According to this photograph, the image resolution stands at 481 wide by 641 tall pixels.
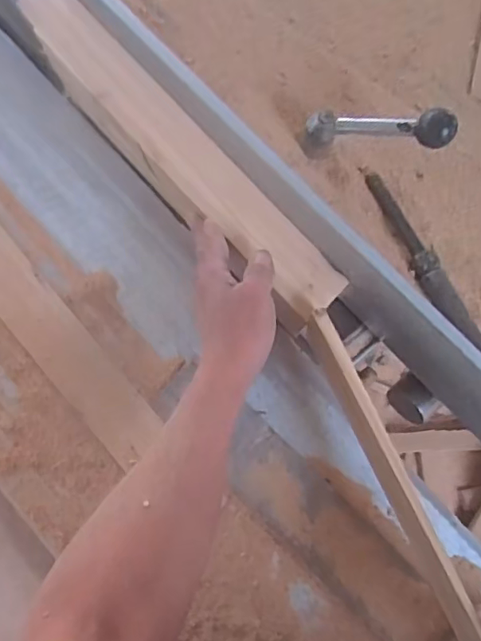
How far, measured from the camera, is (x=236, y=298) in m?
0.443

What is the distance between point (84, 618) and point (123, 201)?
16.43 inches

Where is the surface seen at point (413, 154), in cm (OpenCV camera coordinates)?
(16.7, -15.9, 56.6)

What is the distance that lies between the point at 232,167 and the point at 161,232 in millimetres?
100

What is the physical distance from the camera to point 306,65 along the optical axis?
0.575m

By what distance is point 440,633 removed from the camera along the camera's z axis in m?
0.487

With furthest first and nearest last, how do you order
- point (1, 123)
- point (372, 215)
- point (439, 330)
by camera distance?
point (1, 123)
point (372, 215)
point (439, 330)

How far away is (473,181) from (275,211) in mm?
194

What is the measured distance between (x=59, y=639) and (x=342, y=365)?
29.8 cm

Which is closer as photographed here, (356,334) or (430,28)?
(356,334)

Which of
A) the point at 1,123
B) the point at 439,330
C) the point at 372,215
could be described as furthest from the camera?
the point at 1,123

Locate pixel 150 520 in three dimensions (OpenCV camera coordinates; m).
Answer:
(-0.058, 0.128, 0.336)

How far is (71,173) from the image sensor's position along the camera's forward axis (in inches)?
22.98

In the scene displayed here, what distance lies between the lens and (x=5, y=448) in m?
0.492

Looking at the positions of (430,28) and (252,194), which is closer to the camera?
(252,194)

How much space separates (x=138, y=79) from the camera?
572mm

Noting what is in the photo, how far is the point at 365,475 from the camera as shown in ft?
1.734

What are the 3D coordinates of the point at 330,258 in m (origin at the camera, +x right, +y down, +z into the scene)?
(0.082, -0.056, 0.526)

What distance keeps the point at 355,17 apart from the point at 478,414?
0.477 m

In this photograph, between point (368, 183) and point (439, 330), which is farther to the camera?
point (368, 183)

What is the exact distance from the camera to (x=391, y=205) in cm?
53.2

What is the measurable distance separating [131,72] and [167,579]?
1.587ft

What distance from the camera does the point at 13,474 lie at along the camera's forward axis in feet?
1.591
